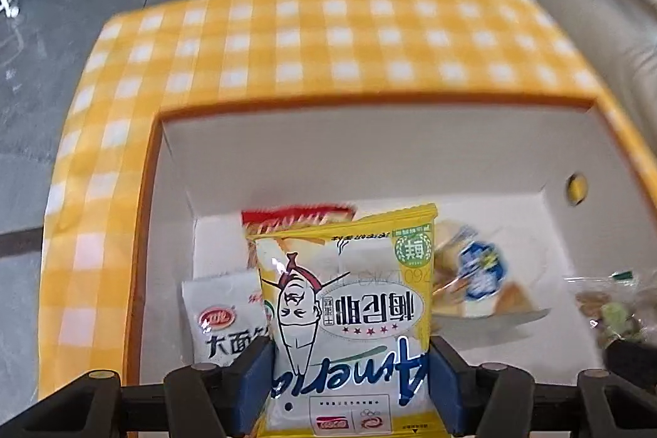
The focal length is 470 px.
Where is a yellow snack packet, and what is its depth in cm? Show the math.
Position in the image: (346, 288)
Endpoints: (272, 336), (429, 328)
Span in pixels = √((429 − 272)² + (336 − 328)²) = 157 px
Real span ≈ 4.9 cm
Depth = focal length × real span / span in pixels = 470 × 4.9 / 157 = 14.7 cm
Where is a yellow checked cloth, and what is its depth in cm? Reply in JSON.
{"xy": [405, 34], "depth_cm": 48.5}
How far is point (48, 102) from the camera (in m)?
0.96
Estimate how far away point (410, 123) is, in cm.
28.8
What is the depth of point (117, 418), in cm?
7.9
